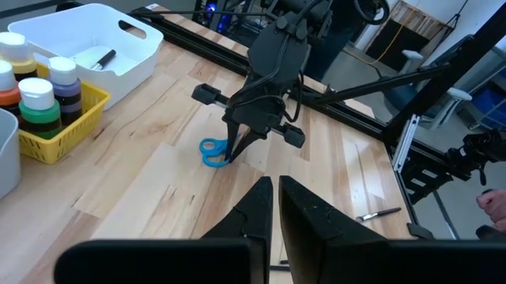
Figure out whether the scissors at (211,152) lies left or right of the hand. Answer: Left.
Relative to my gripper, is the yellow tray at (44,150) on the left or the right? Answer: Left.
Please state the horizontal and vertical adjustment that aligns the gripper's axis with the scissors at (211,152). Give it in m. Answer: Left: 0.082 m / down: 0.102 m.
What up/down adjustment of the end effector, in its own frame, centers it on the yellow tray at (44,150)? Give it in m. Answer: Down: 0.047 m.
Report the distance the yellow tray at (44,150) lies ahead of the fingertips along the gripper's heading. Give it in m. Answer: Around 0.165 m.
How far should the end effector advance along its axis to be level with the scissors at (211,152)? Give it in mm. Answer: Around 297 mm.
